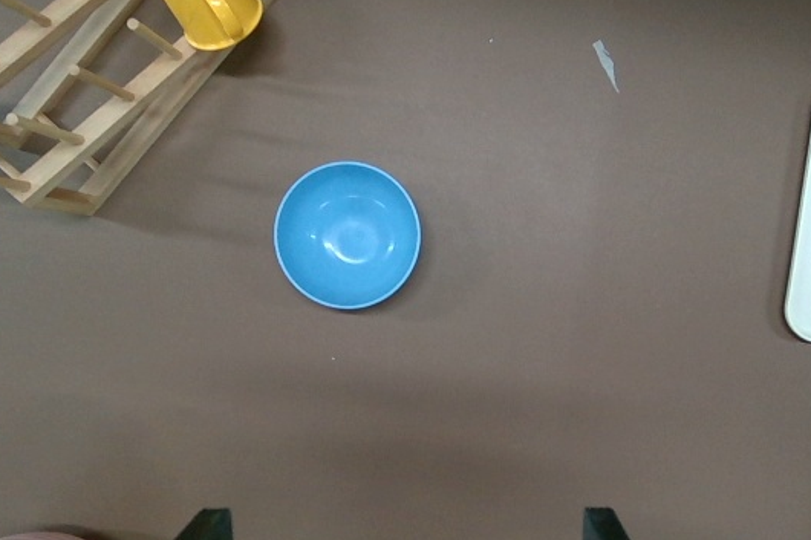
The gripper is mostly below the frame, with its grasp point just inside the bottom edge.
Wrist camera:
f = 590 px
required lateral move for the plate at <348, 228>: left
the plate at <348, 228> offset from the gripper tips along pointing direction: 17 inches
